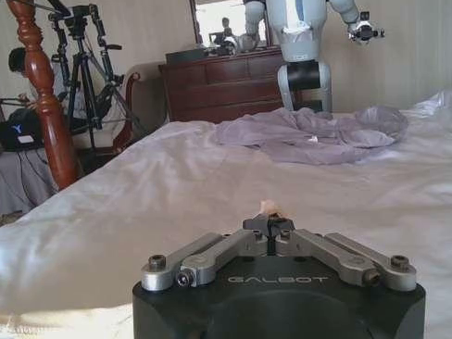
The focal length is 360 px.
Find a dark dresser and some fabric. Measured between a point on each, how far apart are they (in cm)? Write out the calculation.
Dark dresser: at (211, 88), depth ~ 306.6 cm
Fabric: at (304, 136), depth ~ 104.8 cm
Offset across the image ~ 63.7 cm
Depth offset = 306.6 - 104.8 = 201.8 cm
Total distance = sqrt(offset across the image**2 + depth offset**2) = sqrt(63.7**2 + 201.8**2) = 211.6 cm
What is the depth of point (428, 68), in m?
3.179
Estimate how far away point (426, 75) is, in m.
3.198
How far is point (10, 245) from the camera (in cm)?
64.7
